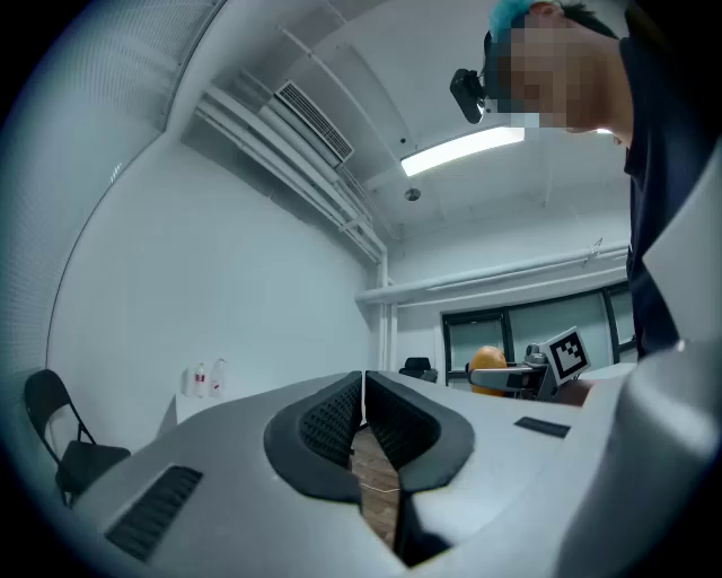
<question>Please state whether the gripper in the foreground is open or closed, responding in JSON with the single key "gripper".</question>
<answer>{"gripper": "closed"}</answer>
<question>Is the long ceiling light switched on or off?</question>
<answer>Switched on</answer>
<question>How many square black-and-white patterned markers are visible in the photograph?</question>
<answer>One</answer>
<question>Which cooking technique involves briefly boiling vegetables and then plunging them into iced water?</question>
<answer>Blanching</answer>
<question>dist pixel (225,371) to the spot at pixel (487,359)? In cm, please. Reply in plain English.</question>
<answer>The distance of pixel (225,371) from the spot at pixel (487,359) is about 163 cm.</answer>
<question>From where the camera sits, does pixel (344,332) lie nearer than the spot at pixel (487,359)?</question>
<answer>nope</answer>
